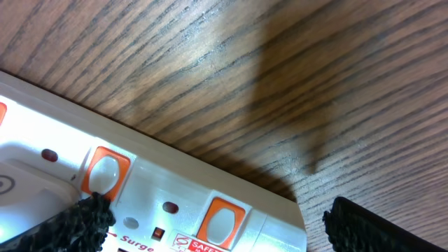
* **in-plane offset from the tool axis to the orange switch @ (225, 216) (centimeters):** 0.1 right / 0.6 down
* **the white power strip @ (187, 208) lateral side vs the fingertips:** left
